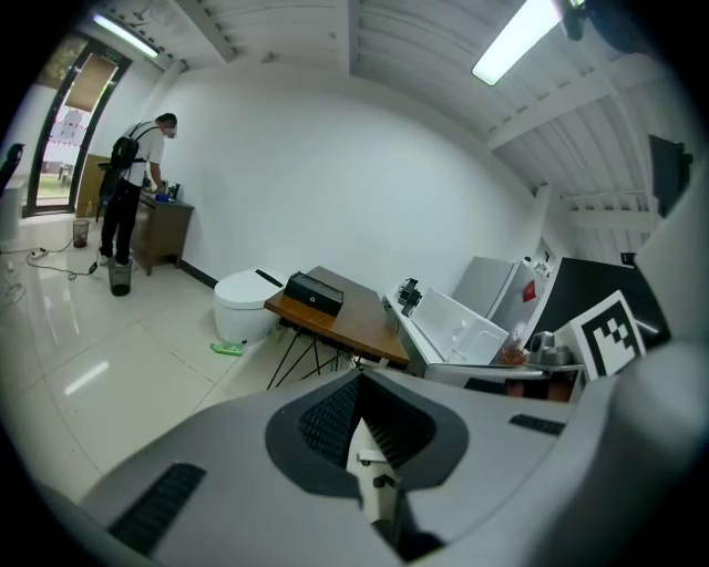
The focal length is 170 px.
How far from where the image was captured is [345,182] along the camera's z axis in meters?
1.303

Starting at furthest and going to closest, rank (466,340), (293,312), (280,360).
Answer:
(280,360)
(466,340)
(293,312)

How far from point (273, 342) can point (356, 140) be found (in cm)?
192.6

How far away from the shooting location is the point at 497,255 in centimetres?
148.5

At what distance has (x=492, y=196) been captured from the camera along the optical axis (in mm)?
1338

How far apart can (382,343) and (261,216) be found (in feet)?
4.868

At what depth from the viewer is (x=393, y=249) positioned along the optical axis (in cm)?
145.3

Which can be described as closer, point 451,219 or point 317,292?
point 317,292

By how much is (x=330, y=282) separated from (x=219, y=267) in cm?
128.3

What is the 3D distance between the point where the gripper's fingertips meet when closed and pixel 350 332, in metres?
0.526

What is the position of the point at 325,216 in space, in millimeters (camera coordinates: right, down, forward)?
(-285, -608, 1369)

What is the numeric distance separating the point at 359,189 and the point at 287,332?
1468mm

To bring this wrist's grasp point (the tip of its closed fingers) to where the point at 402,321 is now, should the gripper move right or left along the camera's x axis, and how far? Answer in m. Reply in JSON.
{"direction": "right", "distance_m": 0.265}

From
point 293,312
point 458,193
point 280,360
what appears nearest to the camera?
point 293,312

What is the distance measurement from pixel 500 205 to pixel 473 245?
582 mm

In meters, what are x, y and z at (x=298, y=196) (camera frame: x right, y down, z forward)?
(-0.522, -0.792, 1.319)

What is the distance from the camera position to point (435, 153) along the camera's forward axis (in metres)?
1.241

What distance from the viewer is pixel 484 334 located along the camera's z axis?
0.623 metres

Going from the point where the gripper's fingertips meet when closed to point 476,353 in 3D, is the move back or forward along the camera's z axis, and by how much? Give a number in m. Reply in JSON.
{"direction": "forward", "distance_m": 0.542}

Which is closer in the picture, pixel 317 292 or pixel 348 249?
pixel 317 292

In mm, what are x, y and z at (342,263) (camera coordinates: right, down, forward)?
(-135, -211, 1470)

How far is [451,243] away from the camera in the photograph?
4.748 feet

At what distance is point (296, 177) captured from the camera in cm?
127.7

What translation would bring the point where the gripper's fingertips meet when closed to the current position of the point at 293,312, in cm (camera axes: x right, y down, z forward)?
(-23.4, 3.8, 44.7)

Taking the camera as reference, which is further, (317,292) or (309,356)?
(309,356)

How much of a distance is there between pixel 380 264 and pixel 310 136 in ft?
4.425

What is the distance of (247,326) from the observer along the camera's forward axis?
1.011 m
